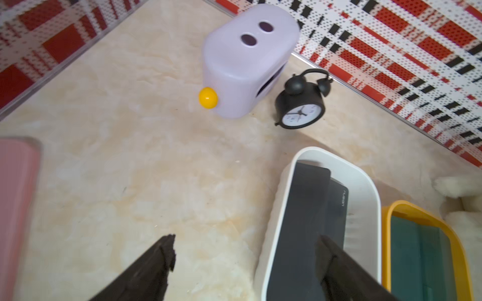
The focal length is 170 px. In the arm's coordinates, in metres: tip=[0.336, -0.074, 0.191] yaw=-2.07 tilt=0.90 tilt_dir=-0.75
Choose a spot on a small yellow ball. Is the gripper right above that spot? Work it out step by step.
Small yellow ball: at (208, 96)
Going straight down, the gripper lands at: (209, 231)
Gap right in the image ~ -0.021 m
Gap up in the image ~ 0.175 m
Image right, in the arm's axes = (cos(yaw), sin(yaw)) = (cos(-2.07), sin(-2.07)) = (-0.479, -0.878)
Image up, in the arm's axes = (-sin(yaw), cos(yaw)) = (0.878, -0.479)
Move = gap right * image right + gap up * image up = -0.021 * (-0.479, -0.878) + 0.175 * (0.878, -0.479) = (0.164, -0.065) m
Target = tip + move = (0.336, -0.074) + (0.164, -0.065) = (0.500, -0.139) m
Length of the move = sqrt(0.164**2 + (-0.065)**2) = 0.176 m
Lined up (within 0.02 m)? 0.176 >= 0.02, so no
